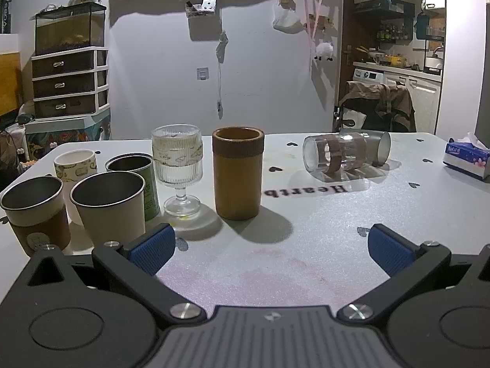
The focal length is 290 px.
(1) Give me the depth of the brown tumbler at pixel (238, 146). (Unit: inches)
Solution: 14.7 inches
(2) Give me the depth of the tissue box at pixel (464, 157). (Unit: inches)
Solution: 22.5 inches
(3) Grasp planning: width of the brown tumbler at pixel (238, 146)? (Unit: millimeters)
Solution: 66 millimeters
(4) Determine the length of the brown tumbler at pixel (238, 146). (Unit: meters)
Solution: 0.133 meters
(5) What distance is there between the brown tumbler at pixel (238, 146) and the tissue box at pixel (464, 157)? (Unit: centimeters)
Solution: 52.9 centimeters
